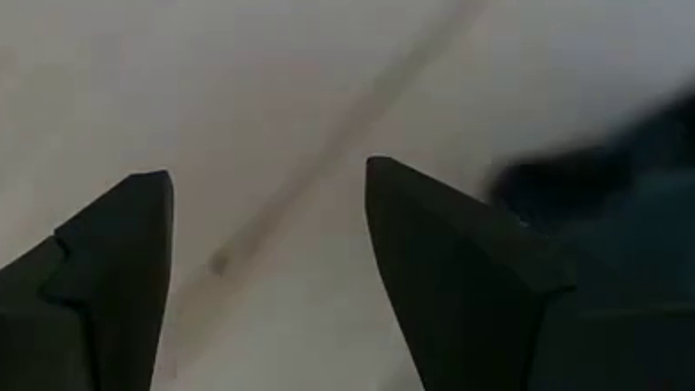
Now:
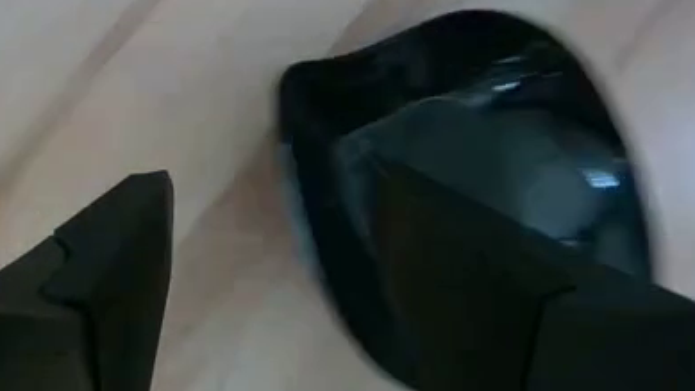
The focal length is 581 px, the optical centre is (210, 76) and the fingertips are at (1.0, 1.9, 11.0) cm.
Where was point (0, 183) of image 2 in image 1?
[248, 244]
